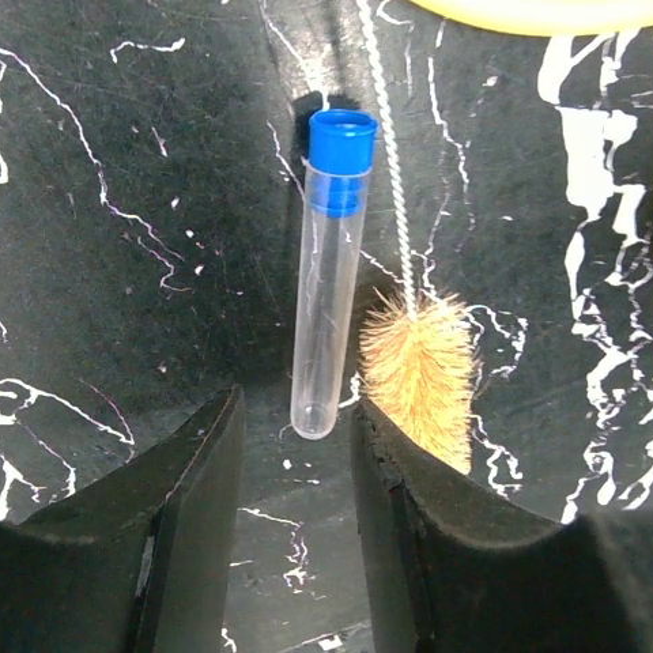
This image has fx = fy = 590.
The z-distance from the camera to the blue-capped test tube is 11 centimetres.
